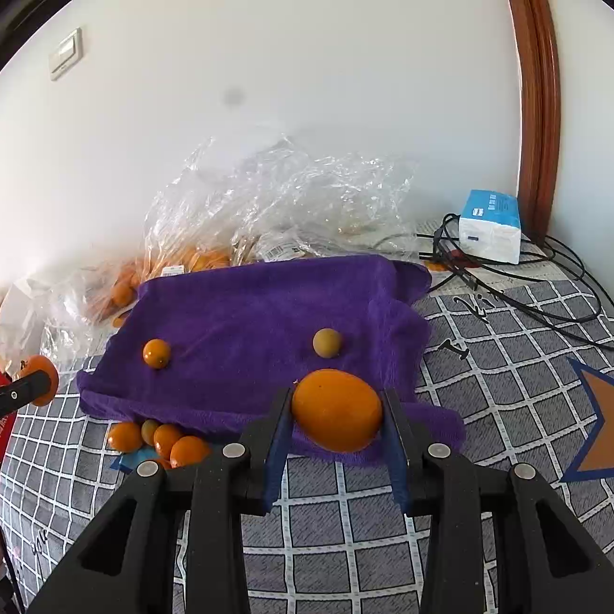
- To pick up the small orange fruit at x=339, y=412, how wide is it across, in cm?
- 3.5 cm
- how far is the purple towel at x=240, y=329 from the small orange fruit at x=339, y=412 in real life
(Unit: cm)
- 23.8 cm
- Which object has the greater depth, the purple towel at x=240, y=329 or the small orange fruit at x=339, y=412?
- the purple towel
